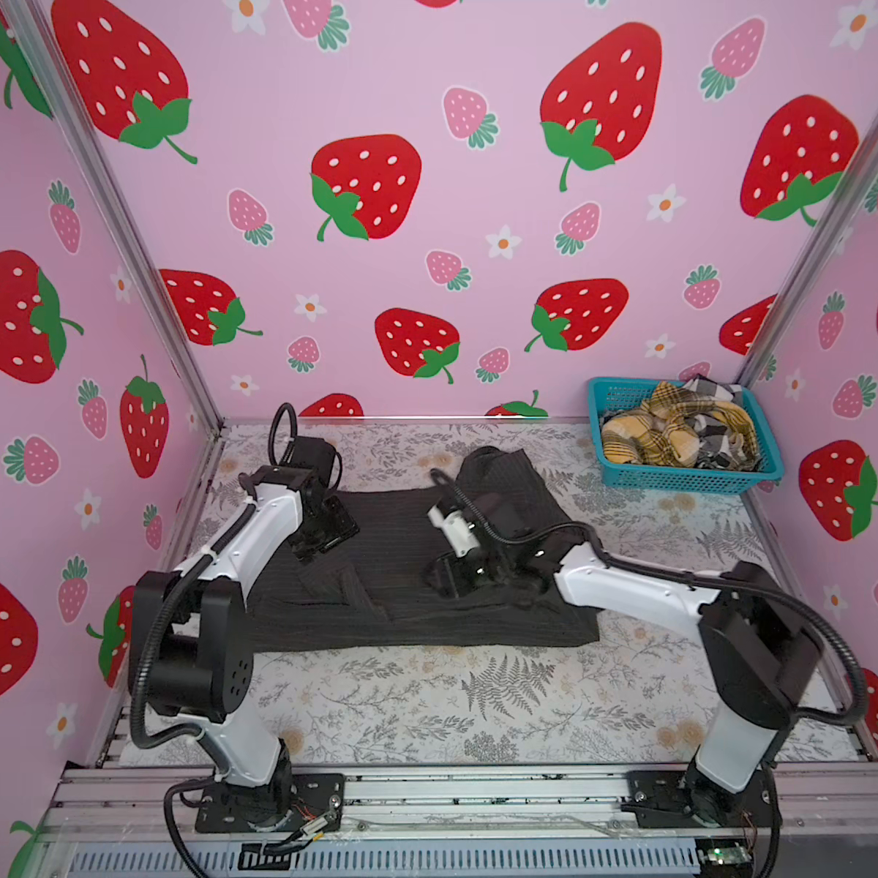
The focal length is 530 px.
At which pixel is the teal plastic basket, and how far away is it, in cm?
(607, 394), 119.7 cm
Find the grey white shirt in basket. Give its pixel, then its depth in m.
(720, 444), 1.004 m
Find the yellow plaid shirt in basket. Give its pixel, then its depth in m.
(660, 434), 1.071 m
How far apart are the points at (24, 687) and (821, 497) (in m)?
1.270
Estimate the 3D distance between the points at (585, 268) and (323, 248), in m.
0.481
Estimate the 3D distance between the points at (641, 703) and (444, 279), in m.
0.808
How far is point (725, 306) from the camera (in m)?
1.052
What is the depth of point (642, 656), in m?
0.895
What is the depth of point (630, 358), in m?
1.152
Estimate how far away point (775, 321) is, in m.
1.048
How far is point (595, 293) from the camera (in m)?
1.017
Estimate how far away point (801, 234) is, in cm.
93.2
